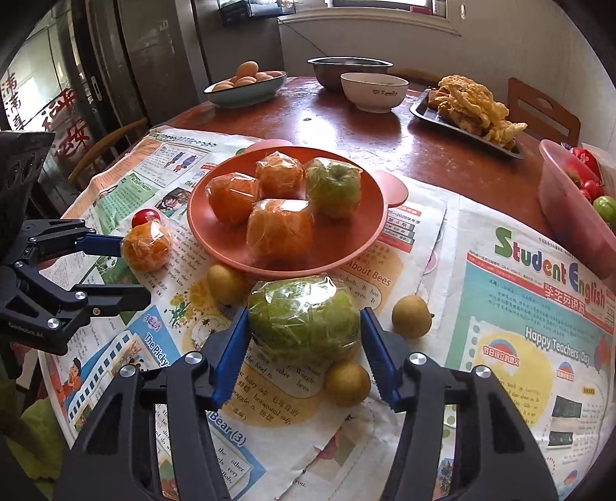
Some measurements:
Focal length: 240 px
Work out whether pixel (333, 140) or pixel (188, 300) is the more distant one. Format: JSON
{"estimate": "pixel (333, 140)"}
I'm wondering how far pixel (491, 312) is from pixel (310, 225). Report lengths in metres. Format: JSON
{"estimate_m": 0.136}
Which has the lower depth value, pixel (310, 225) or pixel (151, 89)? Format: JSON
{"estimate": "pixel (310, 225)"}
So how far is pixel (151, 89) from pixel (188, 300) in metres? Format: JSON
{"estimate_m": 1.150}
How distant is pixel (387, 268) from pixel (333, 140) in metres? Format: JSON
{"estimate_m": 0.190}
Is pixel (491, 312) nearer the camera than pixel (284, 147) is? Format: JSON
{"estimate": true}
